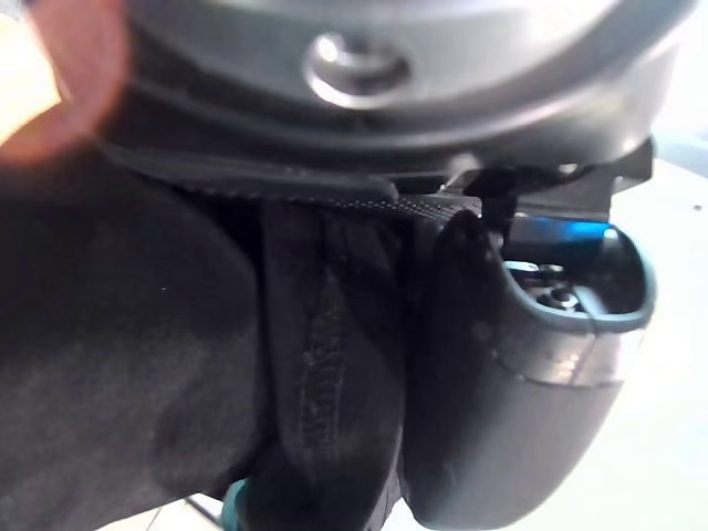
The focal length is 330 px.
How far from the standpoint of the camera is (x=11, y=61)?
105 millimetres

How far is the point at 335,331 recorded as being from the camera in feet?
0.224

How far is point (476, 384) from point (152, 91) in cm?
7.1

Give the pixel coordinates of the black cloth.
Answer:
[165, 376]

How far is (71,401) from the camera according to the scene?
5.9 centimetres

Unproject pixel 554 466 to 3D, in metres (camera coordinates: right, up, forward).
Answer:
(0.037, -0.036, 0.065)

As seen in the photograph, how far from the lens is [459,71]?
44mm

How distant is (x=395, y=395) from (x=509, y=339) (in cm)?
2.7

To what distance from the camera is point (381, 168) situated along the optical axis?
5.8 cm

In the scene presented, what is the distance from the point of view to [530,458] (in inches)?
2.54

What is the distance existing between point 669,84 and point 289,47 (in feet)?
0.166

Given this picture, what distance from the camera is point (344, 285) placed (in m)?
0.069

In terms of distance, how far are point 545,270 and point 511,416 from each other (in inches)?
1.09

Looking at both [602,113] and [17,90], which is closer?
[602,113]

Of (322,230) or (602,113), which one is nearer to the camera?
(602,113)

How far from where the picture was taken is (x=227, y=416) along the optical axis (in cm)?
6.7

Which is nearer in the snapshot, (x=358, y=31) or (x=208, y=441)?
(x=358, y=31)

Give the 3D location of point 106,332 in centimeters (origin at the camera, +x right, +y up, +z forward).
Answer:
(-4.8, -0.9, 6.1)
